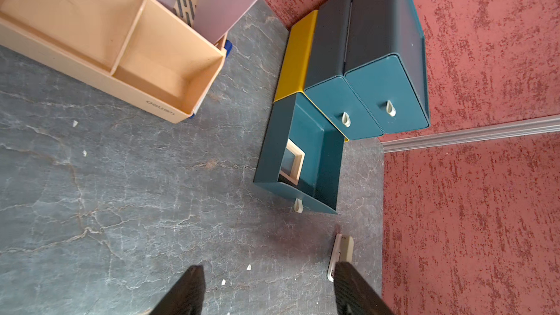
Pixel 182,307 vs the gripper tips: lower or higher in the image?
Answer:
Lower.
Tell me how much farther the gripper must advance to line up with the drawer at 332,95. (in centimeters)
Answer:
30.2 centimeters.
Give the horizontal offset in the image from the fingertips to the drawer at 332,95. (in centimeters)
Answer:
Right by 10.6 centimeters.
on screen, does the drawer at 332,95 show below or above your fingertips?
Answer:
Above.
